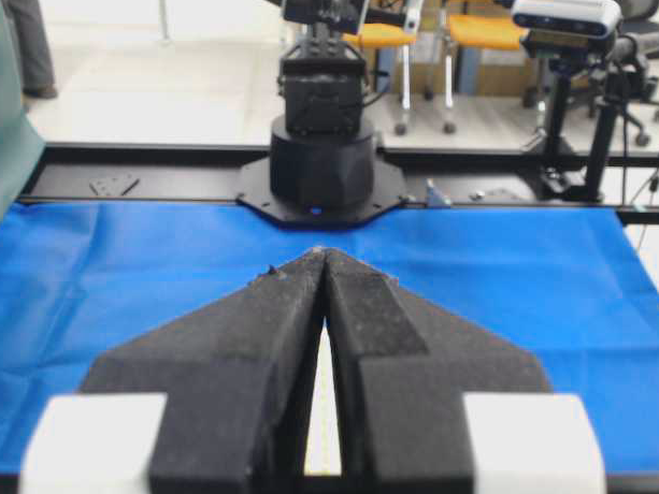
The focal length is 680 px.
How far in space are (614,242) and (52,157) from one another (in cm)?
68.2

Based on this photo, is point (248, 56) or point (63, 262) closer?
point (63, 262)

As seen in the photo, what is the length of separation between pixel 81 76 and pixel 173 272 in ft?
12.204

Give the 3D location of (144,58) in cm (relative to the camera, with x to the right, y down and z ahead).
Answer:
(-104.5, -106.7, 383.8)

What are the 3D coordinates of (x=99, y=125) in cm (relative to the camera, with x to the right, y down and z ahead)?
(-101.1, -53.7, 298.4)

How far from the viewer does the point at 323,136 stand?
2.370 ft

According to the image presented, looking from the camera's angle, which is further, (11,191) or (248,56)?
(248,56)

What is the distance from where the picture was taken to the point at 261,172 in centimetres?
82.0

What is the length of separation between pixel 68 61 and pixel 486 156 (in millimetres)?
3417

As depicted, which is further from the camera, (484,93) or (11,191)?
(484,93)

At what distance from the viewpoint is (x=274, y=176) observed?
0.761m

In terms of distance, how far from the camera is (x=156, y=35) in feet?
13.452

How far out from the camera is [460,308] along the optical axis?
629 mm

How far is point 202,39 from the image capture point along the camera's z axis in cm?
409.2

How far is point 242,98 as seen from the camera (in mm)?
3345

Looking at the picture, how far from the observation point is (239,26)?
4.025 m

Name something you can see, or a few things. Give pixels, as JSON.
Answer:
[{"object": "towel", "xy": [323, 423]}]

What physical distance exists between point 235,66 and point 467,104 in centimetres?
131.6
